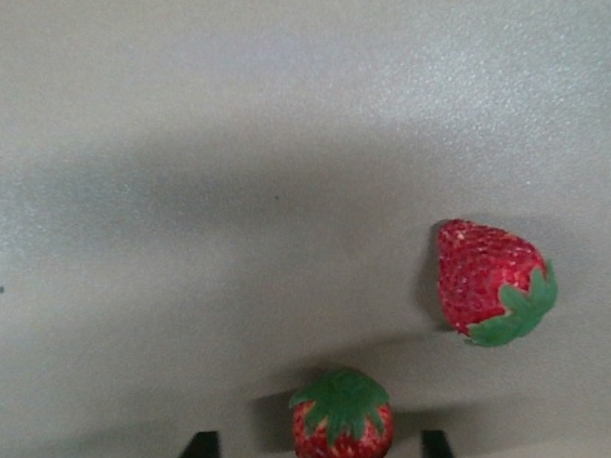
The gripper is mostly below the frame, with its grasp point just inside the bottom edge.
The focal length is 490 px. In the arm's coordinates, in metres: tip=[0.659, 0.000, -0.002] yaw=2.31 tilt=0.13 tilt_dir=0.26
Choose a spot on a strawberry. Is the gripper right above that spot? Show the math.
Strawberry: at (497, 289)
Spot straight below the gripper: (320, 449)
Offset right in the image: about 0.050 m
Offset up in the image: about 0.062 m
Image right, in the arm's axes = (cos(yaw), sin(yaw)) = (cos(2.31), sin(2.31)) = (-0.674, 0.739)
Image up, in the arm's axes = (-sin(yaw), cos(yaw)) = (-0.739, -0.674)
Move = offset right * image right + offset up * image up = 0.050 * (-0.674, 0.739) + 0.062 * (-0.739, -0.674) = (-0.080, -0.005) m
Goal = tip + move = (0.659, 0.000) + (-0.080, -0.005) = (0.579, -0.005) m
Length of the move = sqrt((-0.080)^2 + (-0.005)^2) = 0.080 m
Lined up (within 0.02 m)? 0.080 >= 0.02, so no
